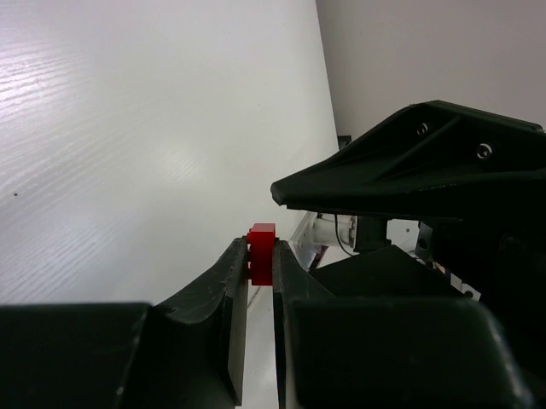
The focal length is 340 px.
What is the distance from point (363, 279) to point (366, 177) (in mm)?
58

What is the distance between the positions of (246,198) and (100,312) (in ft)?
1.411

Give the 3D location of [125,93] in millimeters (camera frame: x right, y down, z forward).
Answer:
(-132, -98, 291)

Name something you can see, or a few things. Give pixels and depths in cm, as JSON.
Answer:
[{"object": "small red brick", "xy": [262, 243], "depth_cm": 13.8}, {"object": "table", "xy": [129, 128], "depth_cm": 29.5}]

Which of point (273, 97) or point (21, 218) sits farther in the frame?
point (273, 97)

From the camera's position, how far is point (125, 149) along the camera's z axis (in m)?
0.293

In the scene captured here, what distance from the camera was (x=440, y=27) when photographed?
66.3 cm

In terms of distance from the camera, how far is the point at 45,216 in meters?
0.237

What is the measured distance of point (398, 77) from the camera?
0.745 m

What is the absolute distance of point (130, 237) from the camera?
299 mm

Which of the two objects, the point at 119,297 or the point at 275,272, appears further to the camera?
the point at 119,297

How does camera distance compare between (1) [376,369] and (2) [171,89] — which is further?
(2) [171,89]

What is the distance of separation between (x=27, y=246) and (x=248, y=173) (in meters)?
0.283

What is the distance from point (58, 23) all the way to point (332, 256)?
588 mm

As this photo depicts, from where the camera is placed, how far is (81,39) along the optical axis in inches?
10.06

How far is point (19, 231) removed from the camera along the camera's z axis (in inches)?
8.75

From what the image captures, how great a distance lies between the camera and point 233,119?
431 mm

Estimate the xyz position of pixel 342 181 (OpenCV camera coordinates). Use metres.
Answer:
(0.025, -0.009, 0.127)
